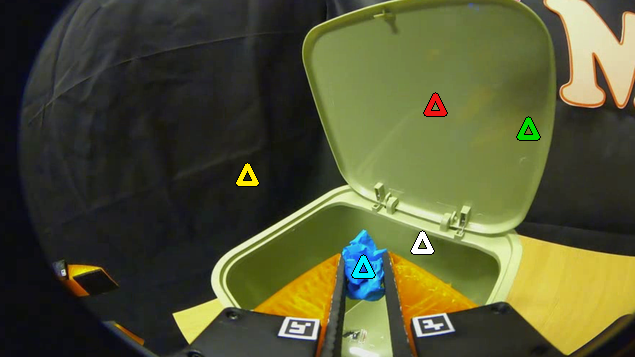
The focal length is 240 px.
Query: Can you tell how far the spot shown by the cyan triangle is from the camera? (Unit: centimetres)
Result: 12.7 centimetres
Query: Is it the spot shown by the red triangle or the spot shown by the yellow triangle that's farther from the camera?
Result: the spot shown by the yellow triangle
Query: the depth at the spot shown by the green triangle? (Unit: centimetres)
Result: 9.5 centimetres
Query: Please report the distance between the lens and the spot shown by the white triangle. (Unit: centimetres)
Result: 20.6 centimetres
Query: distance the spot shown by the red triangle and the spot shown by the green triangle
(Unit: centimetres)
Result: 6.6 centimetres
